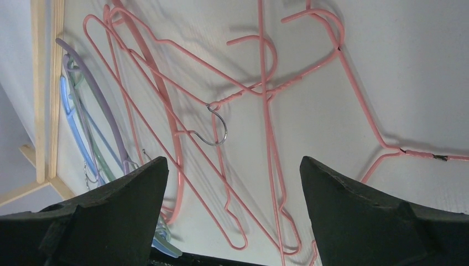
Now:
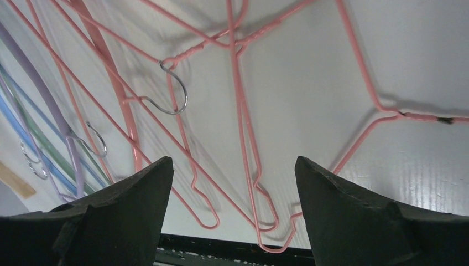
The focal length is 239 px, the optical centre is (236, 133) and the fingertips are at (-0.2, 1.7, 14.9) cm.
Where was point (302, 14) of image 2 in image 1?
[318, 73]
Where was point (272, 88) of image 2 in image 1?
[296, 128]
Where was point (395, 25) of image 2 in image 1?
[391, 82]
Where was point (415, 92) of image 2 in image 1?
[413, 133]
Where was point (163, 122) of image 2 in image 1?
[206, 151]
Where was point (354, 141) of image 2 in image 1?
[364, 173]
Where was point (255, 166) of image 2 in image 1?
[281, 192]
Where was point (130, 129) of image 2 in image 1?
[177, 156]
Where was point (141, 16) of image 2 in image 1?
[195, 70]
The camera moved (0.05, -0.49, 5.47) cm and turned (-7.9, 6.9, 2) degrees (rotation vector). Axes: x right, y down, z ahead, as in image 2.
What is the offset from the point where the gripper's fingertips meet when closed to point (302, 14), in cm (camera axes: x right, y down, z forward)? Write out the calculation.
Same point in image 1: (318, 73)
Lens distortion: small
Corrected for the turn = (318, 73) rotated by (7.9, -6.9, -2) degrees = (287, 37)
Parallax in y = 37 - 14 = 23 px
Pixels from centre = 37 - 133 = -96 px
Depth = (focal length * move down - pixels from centre * move ahead) / parallax = (239 * (-0.49) - (-96) * 5.47) / 23 = (-117.11 - (-525.12)) / 23 = 408.01 / 23 = 17.7 cm
Right of the camera = (x - centre x) * depth / focal length = (302 - 236) * 17.7 / 239 = 4.9 cm
Down from the camera = (y - centre y) * depth / focal length = (14 - 133) * 17.7 / 239 = -8.8 cm
From the fingertips = (right, down, depth) - fingertips = (4.9, -8.8, 17.7) - (-0.2, 1.7, 14.9) = (5.1, -10.5, 2.8) cm
Would the fingertips close on that exact spot? no
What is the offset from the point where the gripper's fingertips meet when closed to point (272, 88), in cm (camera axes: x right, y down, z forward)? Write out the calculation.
Same point in image 1: (296, 128)
Lens distortion: small
Corrected for the turn = (296, 128) rotated by (7.9, -6.9, -2) degrees = (266, 94)
Parallax in x = 266 - 272 = -6 px, too small to triangulate
Estimated depth: about 21.4 cm
Right of the camera: about 3.3 cm
Down from the camera: about -3.9 cm
From the fingertips = (right, down, depth) - fingertips = (3.3, -3.9, 21.4) - (-0.2, 1.7, 14.9) = (3.5, -5.6, 6.5) cm
Would the fingertips close on that exact spot? no
